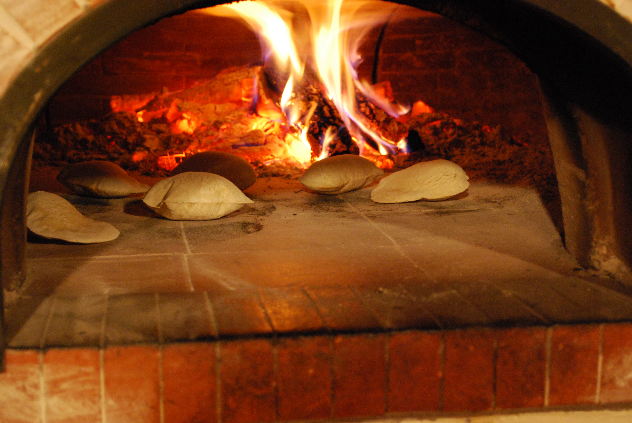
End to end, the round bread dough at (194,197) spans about fourteen centimetres.
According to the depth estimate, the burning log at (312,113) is one hundred fifty-six centimetres from the camera.
